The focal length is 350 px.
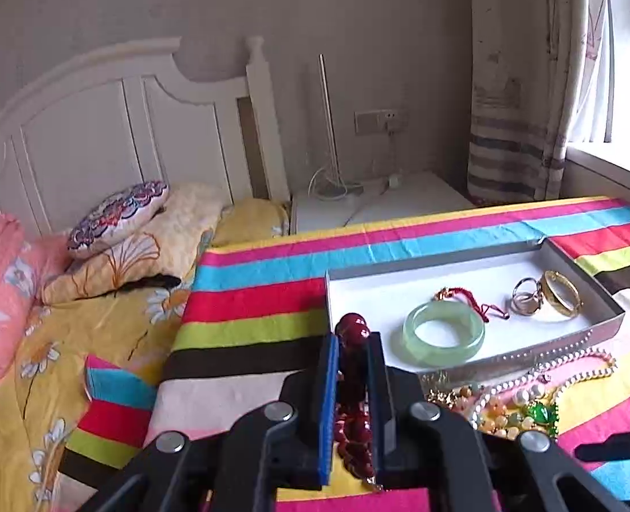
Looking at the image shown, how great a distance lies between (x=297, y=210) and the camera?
1.078 m

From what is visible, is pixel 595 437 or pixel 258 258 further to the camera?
pixel 258 258

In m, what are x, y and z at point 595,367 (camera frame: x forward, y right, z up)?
(0.238, 0.256, -0.105)

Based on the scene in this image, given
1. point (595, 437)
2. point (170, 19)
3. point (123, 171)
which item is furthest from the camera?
point (123, 171)

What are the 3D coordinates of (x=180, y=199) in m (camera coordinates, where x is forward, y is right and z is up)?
(1.054, -0.427, 0.178)

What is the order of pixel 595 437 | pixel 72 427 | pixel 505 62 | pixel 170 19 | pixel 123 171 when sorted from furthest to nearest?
pixel 123 171
pixel 170 19
pixel 505 62
pixel 72 427
pixel 595 437

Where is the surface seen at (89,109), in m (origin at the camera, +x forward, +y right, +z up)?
(1.024, -0.843, 0.527)

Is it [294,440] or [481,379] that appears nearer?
[294,440]

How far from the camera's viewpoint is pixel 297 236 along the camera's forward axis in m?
0.569

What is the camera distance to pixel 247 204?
3.816 ft

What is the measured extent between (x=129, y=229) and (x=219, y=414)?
2.490 ft

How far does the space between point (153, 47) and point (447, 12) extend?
1013 millimetres

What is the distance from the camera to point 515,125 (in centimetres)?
83.7

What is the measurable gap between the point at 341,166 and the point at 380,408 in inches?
46.97

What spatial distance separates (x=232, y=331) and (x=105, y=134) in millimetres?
1105

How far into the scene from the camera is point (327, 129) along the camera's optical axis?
1099 millimetres

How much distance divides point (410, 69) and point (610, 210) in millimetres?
842

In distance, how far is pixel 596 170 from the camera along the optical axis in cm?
59.4

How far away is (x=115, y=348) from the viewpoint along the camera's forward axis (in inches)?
25.45

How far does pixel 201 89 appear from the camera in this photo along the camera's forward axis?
104.1cm

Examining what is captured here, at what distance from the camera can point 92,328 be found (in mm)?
719

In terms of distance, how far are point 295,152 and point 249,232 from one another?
14.56 inches

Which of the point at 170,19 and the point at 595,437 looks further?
the point at 170,19
